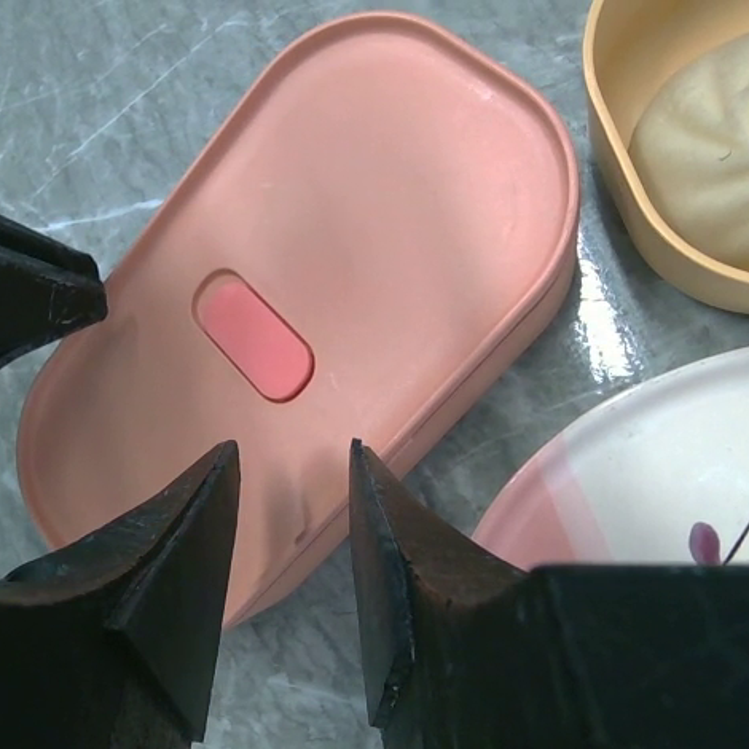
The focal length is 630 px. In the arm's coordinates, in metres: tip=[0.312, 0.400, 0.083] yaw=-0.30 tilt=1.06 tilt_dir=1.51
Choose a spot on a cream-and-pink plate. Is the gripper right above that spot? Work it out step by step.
Cream-and-pink plate: pixel (703, 447)
Where the gripper would land: (322, 457)
Offset right in the picture ≈ 0.094 m
Offset up in the picture ≈ 0.002 m
Picture right, in the arm's axes = (cos(yaw), sin(yaw)) = (cos(-0.30), sin(-0.30)) = (0.955, -0.296)
Picture up, in the arm's axes = (-sin(yaw), cos(yaw)) = (0.296, 0.955)
Move = offset right * picture right + offset up * picture up = 0.094 * (0.955, -0.296) + 0.002 * (0.296, 0.955) = (0.090, -0.026) m
Goal = tip + move = (0.312, 0.400) + (0.090, -0.026) = (0.402, 0.374) m
Distance to move = sqrt(0.090^2 + (-0.026)^2) = 0.094 m
Lined up (within 0.02 m)? 0.094 >= 0.02, so no
